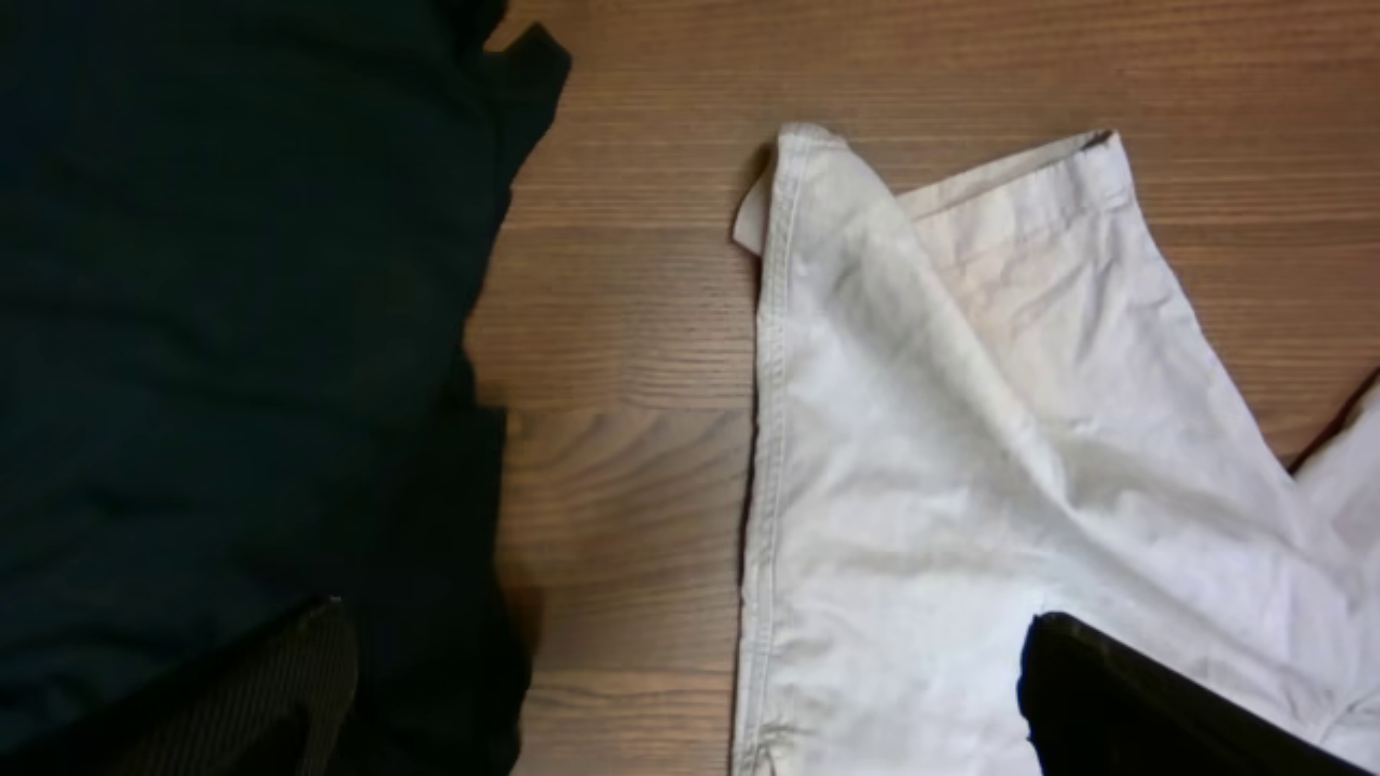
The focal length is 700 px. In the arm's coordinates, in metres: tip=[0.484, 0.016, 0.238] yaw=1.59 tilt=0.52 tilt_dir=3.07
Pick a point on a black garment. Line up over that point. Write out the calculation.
Black garment: pixel (266, 149)
Where the gripper would land: (663, 493)
Error right in the picture ≈ -0.177 m
Error up in the picture ≈ 0.152 m
Picture right, in the arm's axes = (cos(yaw), sin(yaw)) = (cos(1.59), sin(1.59)) = (-0.019, 1.000)
Picture up, in the arm's axes = (-sin(yaw), cos(yaw)) = (-1.000, -0.019)
Move = error right × picture right + error up × picture up = -0.177 × (-0.019, 1.000) + 0.152 × (-1.000, -0.019) = (-0.149, -0.180) m
New position = tip + move = (0.484, 0.016) + (-0.149, -0.180) = (0.335, -0.164) m
Length of the move = √((-0.149)² + (-0.180)²) = 0.234 m
Lined up to begin with (within 0.02 m)? 0.234 ≥ 0.02, so no
